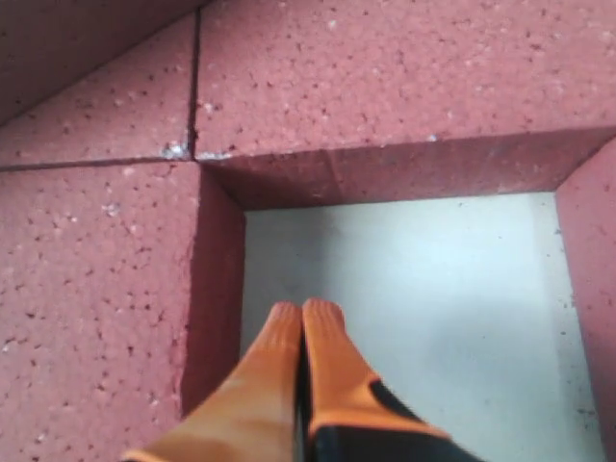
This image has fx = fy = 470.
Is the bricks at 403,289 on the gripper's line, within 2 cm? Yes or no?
no

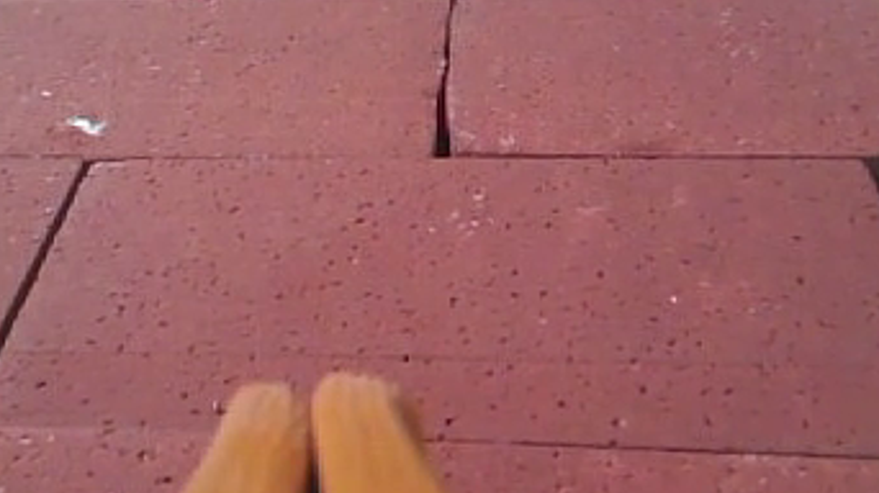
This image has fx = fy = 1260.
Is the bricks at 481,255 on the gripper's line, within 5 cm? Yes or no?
no

